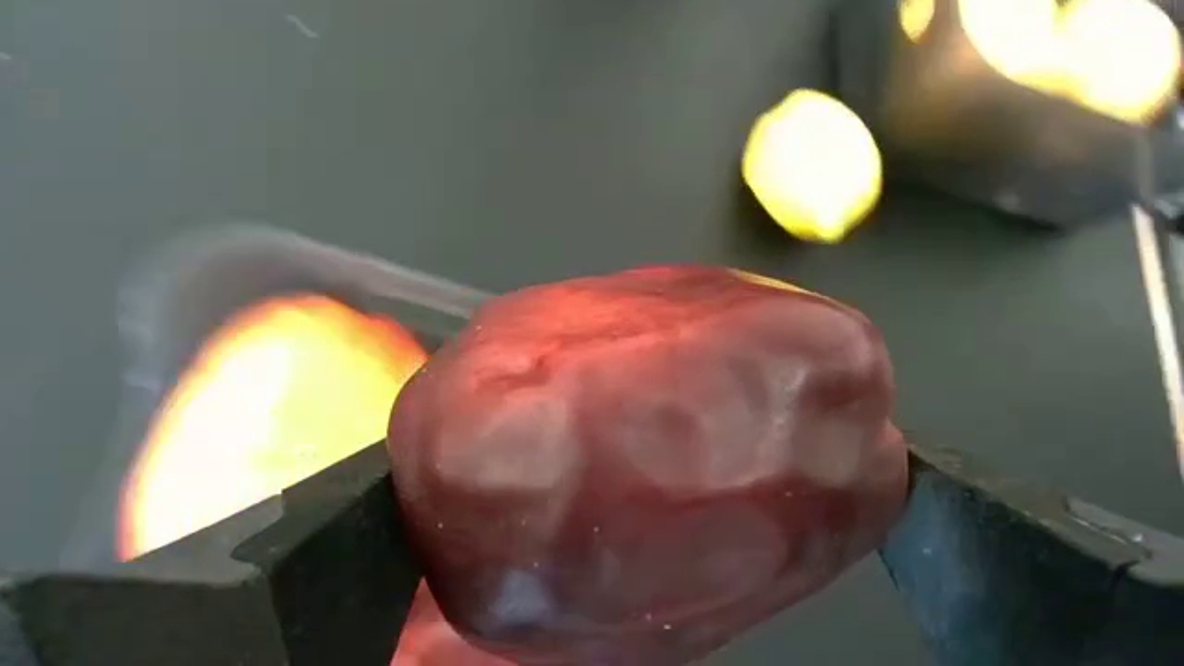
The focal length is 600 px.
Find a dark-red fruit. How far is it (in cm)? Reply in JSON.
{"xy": [646, 454], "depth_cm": 6.5}
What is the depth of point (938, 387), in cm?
30.0
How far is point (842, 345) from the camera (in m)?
0.071
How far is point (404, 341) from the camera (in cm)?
16.1
